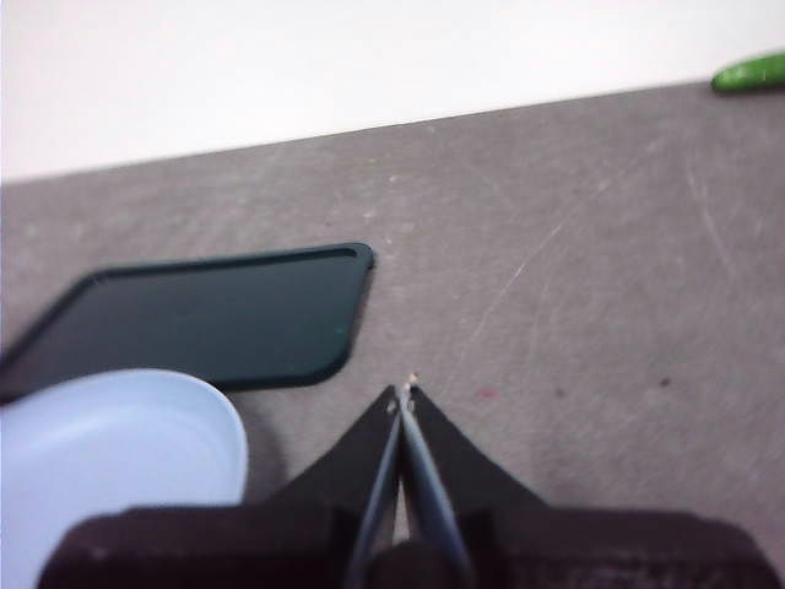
Prompt: how much do we translate the arm in the plane at right angles to the fingers to target the plate at (112,442)
Response: 16.9 cm to the left; 12.6 cm down

Prompt: For alignment with the black tray at (210,313), would you move the gripper left or right?
Response: left

Prompt: Quick check: fingertips to the black tray at (210,313), along the approach axis, how far?
Response: about 27.4 cm

Prompt: Along the direction of approach, how far does the plate at (112,442) lie ahead of the tips?
Response: about 16.6 cm

